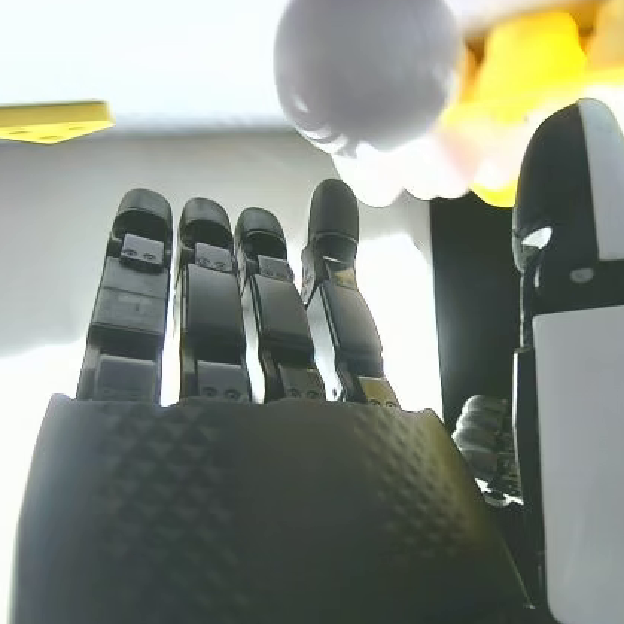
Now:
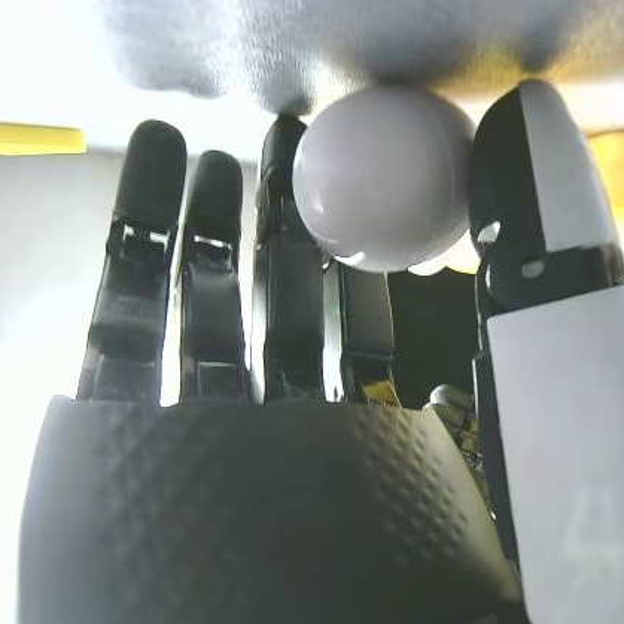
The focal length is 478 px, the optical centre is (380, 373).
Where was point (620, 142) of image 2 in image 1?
out of view
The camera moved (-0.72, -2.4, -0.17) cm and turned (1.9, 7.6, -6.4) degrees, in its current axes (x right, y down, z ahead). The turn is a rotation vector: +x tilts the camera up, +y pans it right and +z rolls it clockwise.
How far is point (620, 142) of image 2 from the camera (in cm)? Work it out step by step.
Same point in image 1: out of view, so can't triangulate
Depth by eye ≈ 13.1 cm
